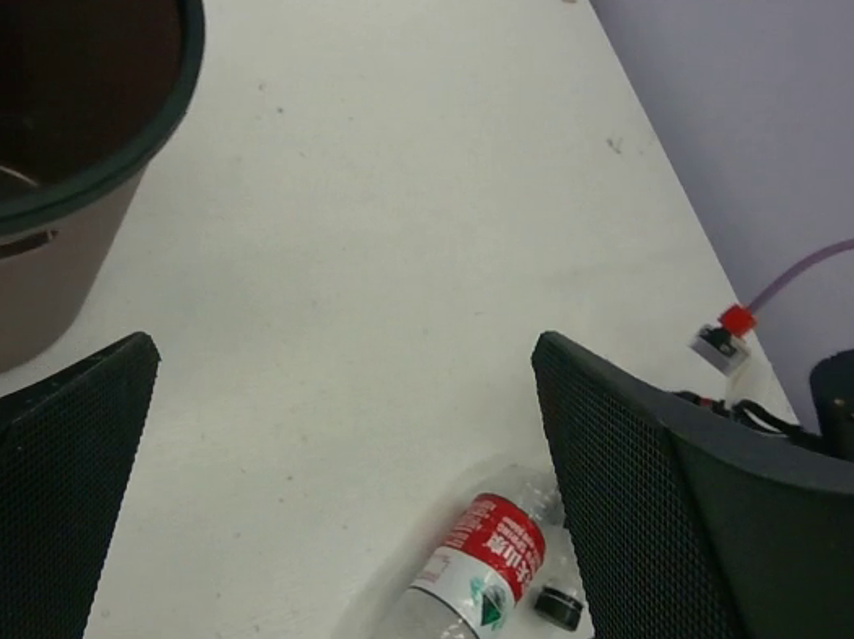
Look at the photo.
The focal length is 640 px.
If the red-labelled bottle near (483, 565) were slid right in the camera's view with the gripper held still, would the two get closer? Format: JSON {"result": "no"}
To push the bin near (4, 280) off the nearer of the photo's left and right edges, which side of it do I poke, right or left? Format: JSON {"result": "right"}
